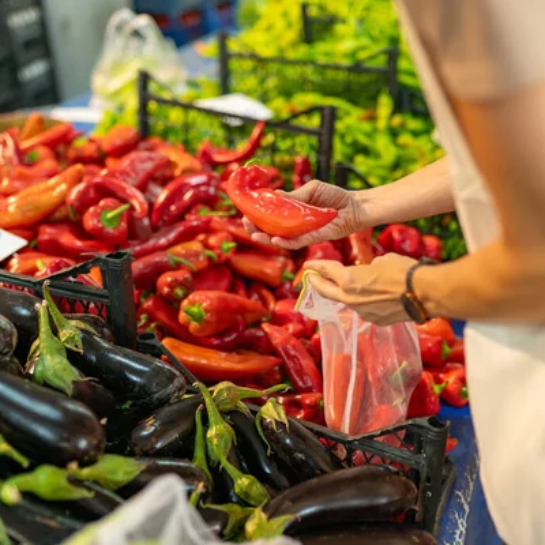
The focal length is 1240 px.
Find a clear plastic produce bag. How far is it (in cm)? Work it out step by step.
Position in the image: (363, 365)
Edges: (305, 279), (391, 424)
Apparent size = √((391 - 305)² + (424 - 279)²) = 169 px
Real size ≈ 21.0 cm
Depth = focal length × real size / apparent size = 1240 × 21.0 / 169 = 154.1 cm
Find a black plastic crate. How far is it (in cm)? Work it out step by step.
Position in the image: (380, 450)
Edges: (138, 338), (451, 483)
Apparent size = √((451 - 138)² + (483 - 338)²) = 345 px
Real size ≈ 38.4 cm
Depth = focal length × real size / apparent size = 1240 × 38.4 / 345 = 138.0 cm
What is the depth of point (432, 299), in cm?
115.9
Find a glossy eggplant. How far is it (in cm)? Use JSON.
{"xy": [29, 414], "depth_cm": 124.8}
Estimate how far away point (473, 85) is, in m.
0.99
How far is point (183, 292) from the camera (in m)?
1.85
